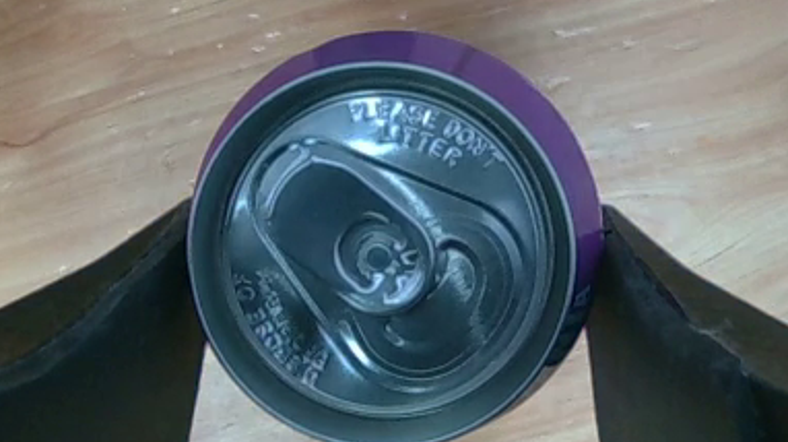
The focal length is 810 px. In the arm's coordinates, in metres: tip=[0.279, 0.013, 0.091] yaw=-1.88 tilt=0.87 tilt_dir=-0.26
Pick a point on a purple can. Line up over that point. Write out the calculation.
Purple can: pixel (397, 217)
Going straight down, the gripper lands at: (400, 226)
Gap right in the image: about 0.003 m
Gap up in the image: about 0.006 m
Image right, in the arm's axes = (cos(yaw), sin(yaw)) = (cos(-1.88), sin(-1.88)) = (-0.304, -0.953)
Image up, in the arm's axes = (-sin(yaw), cos(yaw)) = (0.953, -0.304)
Move = gap right * image right + gap up * image up = 0.003 * (-0.304, -0.953) + 0.006 * (0.953, -0.304) = (0.005, -0.005) m
New position = tip + move = (0.279, 0.013) + (0.005, -0.005) = (0.284, 0.008) m
Length of the move = sqrt(0.005^2 + (-0.005)^2) = 0.007 m
Lined up already (within 0.02 m)? 0.007 < 0.02, so yes
